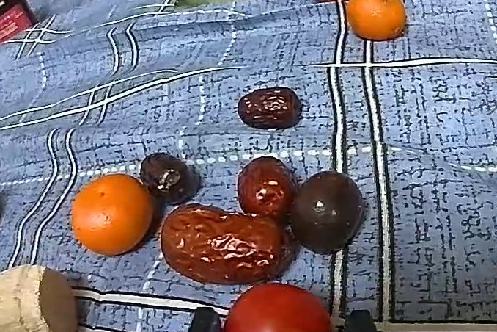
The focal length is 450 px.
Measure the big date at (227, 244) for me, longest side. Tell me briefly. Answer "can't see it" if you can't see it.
My estimate is 1.7 inches.
